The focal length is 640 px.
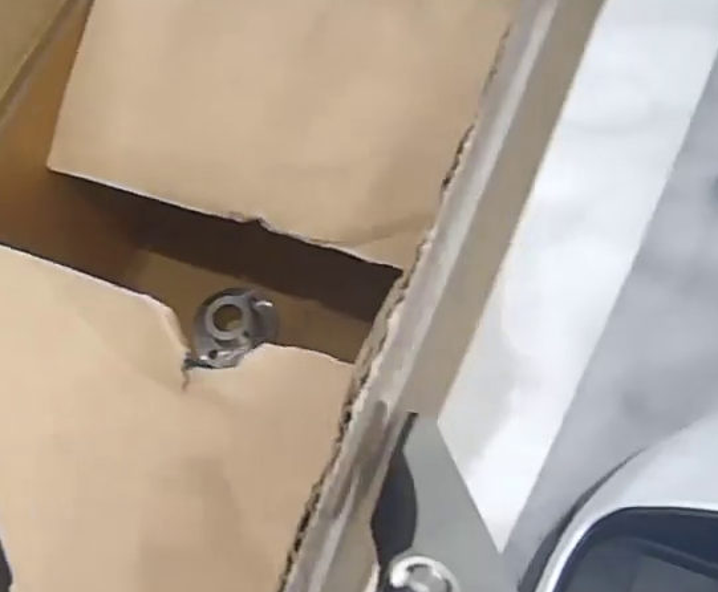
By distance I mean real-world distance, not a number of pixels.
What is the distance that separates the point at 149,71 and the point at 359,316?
0.185 meters

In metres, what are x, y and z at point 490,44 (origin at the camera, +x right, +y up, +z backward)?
(0.050, 0.100, -0.298)

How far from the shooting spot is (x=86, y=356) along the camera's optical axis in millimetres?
215

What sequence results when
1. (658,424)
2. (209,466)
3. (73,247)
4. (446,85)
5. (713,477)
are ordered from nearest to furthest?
1. (209,466)
2. (446,85)
3. (73,247)
4. (713,477)
5. (658,424)

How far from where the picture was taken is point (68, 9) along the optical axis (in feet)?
1.068

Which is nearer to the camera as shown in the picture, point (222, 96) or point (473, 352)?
point (222, 96)

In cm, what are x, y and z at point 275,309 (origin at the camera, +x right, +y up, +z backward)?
(-5.1, -0.8, -41.0)

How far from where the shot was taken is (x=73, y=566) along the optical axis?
18.6cm

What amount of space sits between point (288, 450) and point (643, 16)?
17.91 inches

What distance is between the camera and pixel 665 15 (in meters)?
0.526

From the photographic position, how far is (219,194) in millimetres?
311

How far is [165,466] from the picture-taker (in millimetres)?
196

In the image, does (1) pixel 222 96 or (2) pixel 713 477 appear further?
(2) pixel 713 477

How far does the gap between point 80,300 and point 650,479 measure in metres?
0.626

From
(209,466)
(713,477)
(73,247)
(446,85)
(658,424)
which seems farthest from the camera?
(658,424)

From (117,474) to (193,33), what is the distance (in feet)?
0.748

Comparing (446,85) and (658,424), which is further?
(658,424)

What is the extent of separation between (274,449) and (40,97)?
9.30 inches

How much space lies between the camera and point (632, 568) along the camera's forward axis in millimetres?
696

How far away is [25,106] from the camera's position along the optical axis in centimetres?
30.8

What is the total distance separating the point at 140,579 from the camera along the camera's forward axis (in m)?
0.183

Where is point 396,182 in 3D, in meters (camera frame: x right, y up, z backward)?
(0.014, 0.047, -0.293)

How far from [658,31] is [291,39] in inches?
12.23
